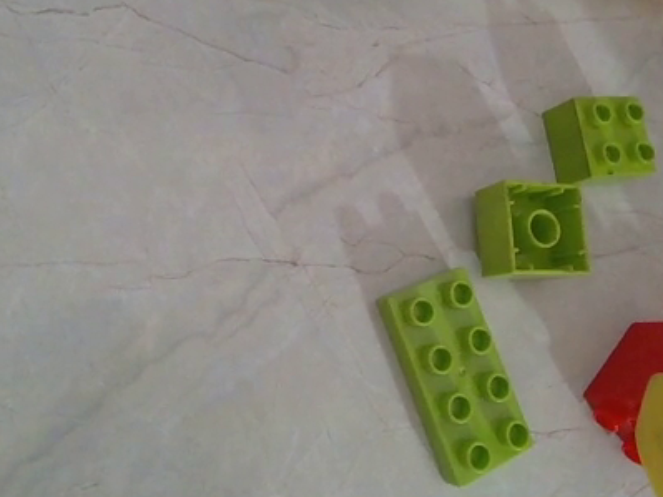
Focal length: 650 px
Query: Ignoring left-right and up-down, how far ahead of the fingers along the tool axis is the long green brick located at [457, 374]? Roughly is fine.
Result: About 9 centimeters
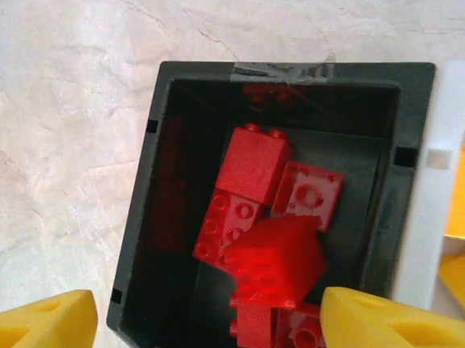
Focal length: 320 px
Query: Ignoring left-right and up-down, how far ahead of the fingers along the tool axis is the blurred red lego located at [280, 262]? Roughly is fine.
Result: About 5 centimeters
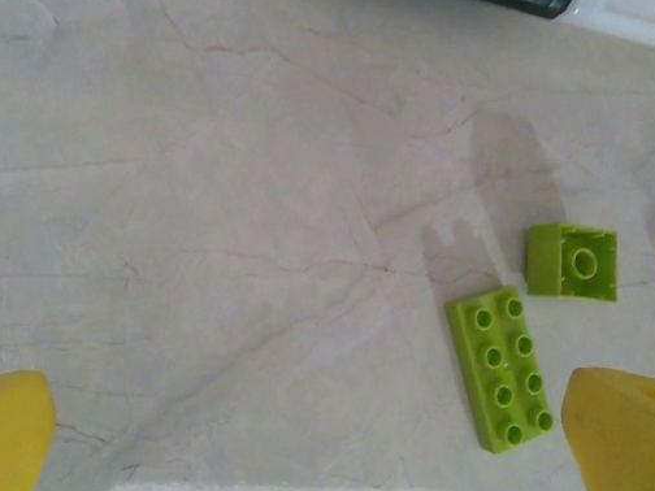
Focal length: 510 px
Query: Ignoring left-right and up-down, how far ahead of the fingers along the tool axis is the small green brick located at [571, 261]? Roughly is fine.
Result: About 11 centimeters
